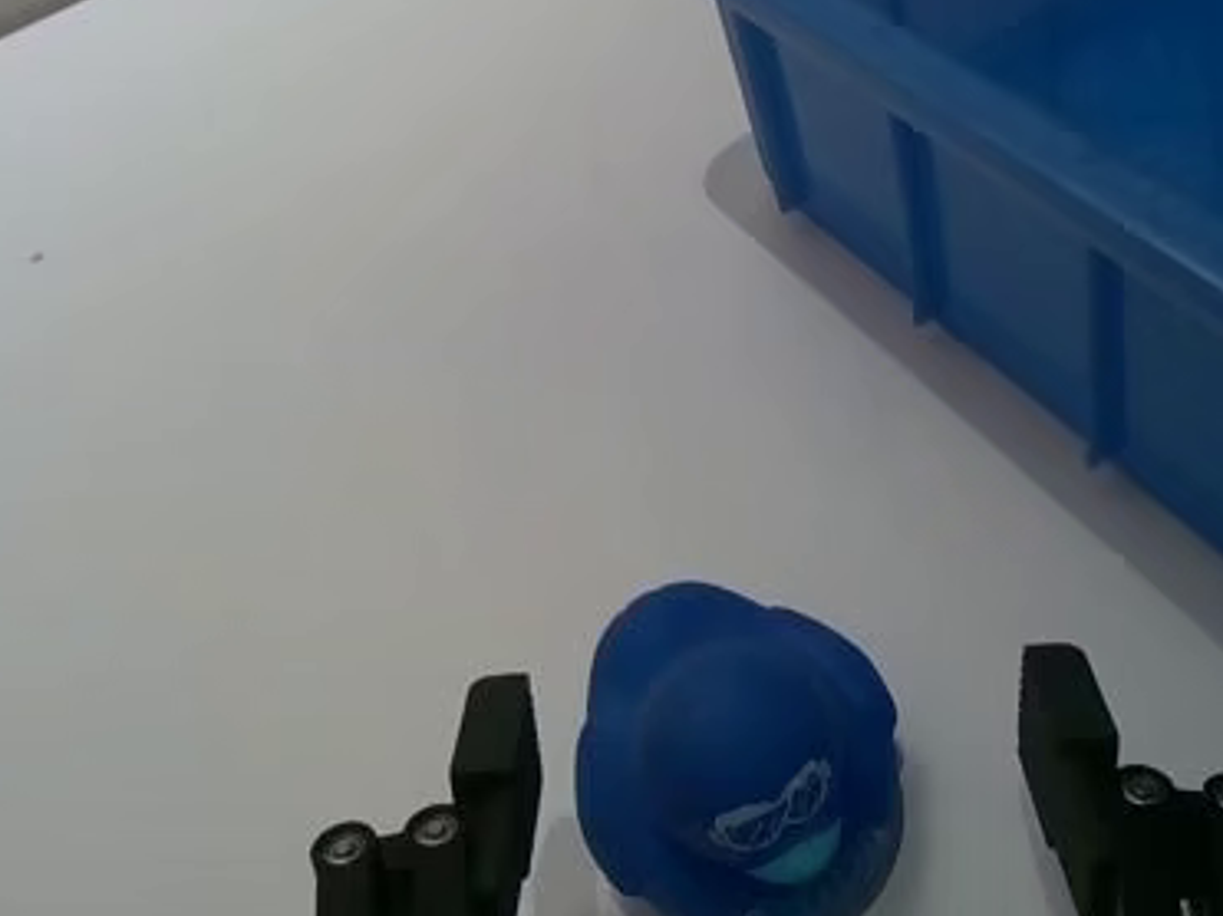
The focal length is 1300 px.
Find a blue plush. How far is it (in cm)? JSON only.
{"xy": [736, 772], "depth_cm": 15.4}
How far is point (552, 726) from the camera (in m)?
0.197
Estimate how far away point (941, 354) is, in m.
0.237
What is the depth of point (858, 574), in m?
0.207
